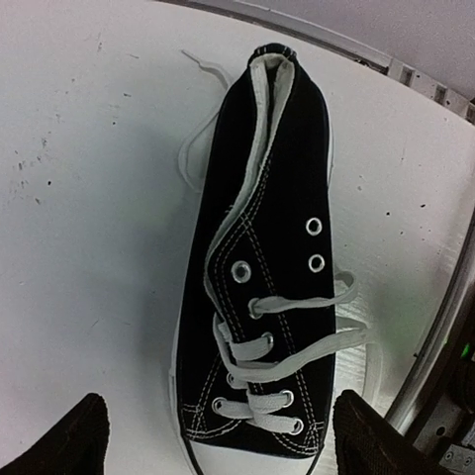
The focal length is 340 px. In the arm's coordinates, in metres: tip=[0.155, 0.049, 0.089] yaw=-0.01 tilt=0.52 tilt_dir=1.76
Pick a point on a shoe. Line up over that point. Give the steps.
Shoe: pixel (258, 341)
Going straight down, the gripper lands at: (239, 360)
Offset right in the image ≈ 0.009 m
Offset up in the image ≈ 0.008 m
Image right, in the arm's axes = (cos(yaw), sin(yaw)) = (cos(-0.01), sin(-0.01)) = (1.000, -0.010)
Image up, in the arm's axes = (-sin(yaw), cos(yaw)) = (0.010, 1.000)
Move = offset right × image right + offset up × image up = 0.009 × (1.000, -0.010) + 0.008 × (0.010, 1.000) = (0.009, 0.008) m
New position = tip + move = (0.155, 0.049) + (0.009, 0.008) = (0.164, 0.057) m
Length of the move = √(0.009² + 0.008²) = 0.012 m
Lined up before moving (within 0.02 m)? 0.012 < 0.02, so yes
